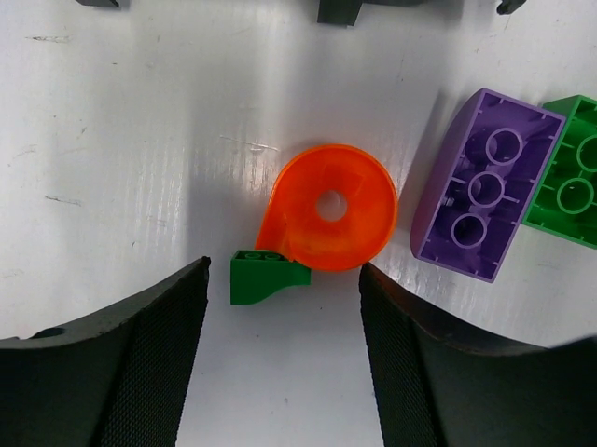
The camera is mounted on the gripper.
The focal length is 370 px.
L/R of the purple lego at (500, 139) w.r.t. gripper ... right
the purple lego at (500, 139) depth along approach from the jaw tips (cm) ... 2.8
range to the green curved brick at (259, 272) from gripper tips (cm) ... 1.1
